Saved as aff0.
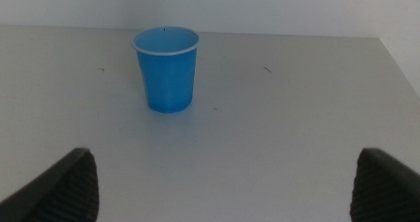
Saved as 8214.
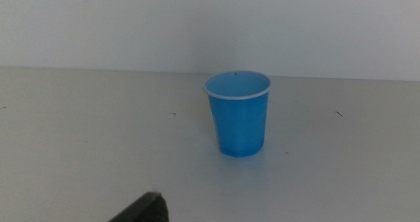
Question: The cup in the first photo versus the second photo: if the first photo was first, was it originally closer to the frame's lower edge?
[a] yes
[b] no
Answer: b

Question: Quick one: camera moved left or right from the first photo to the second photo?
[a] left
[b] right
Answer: a

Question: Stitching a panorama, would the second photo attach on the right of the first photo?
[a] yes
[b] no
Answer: b

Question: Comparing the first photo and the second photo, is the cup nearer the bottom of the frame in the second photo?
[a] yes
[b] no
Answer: a

